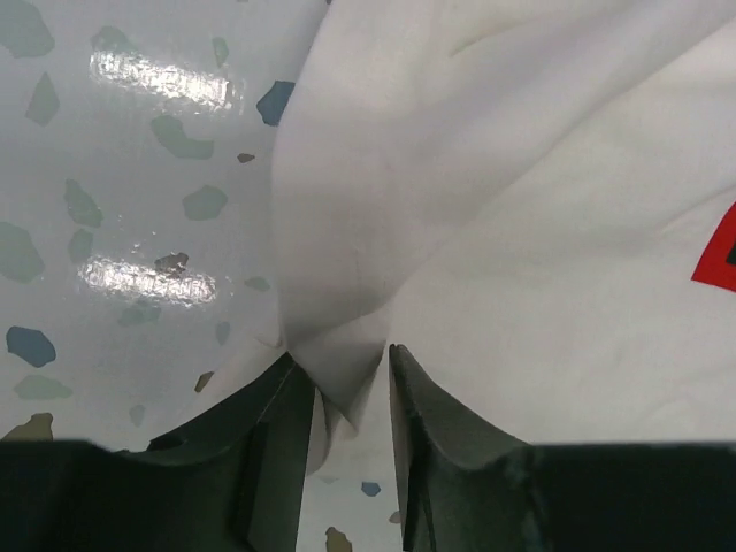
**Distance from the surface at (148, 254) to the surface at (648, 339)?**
200 millimetres

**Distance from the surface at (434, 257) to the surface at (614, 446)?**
128 millimetres

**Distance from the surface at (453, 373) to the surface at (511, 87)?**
104 millimetres

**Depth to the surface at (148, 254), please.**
145 millimetres

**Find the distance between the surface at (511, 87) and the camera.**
138 millimetres

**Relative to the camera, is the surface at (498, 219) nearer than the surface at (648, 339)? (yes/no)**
yes

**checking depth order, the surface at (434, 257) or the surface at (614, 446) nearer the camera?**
the surface at (614, 446)

